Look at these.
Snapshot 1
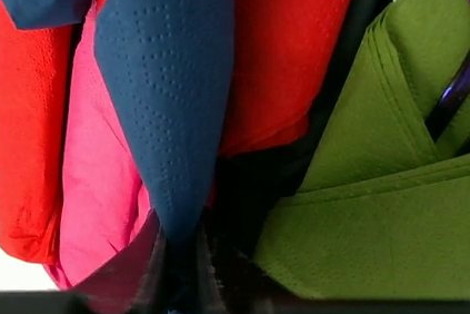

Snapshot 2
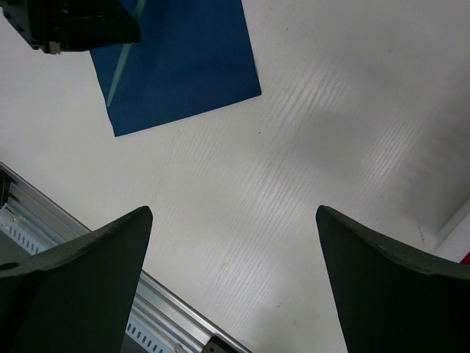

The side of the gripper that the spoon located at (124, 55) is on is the left.
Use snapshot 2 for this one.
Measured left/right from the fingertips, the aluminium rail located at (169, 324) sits 0.10 metres to the left.
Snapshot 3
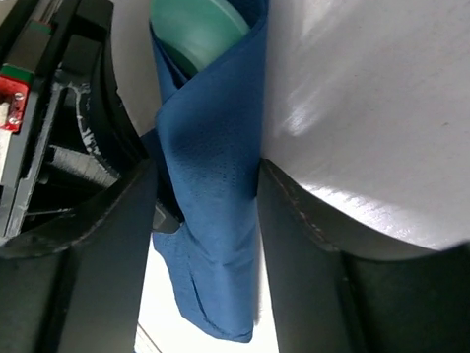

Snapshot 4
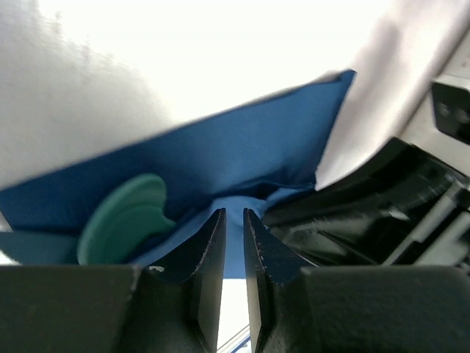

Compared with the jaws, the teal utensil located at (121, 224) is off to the left.
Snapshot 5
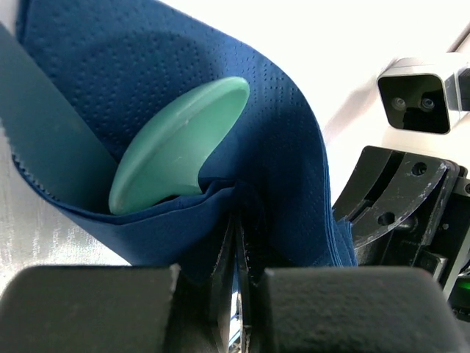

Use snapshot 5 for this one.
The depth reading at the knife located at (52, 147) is 0.07 metres.
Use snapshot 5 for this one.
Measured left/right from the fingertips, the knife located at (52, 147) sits 0.04 metres to the left.
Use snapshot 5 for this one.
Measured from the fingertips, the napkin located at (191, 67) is 0.08 metres away.
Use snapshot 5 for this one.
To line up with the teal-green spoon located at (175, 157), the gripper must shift left.
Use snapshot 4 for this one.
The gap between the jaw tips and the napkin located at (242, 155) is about 0.03 metres.
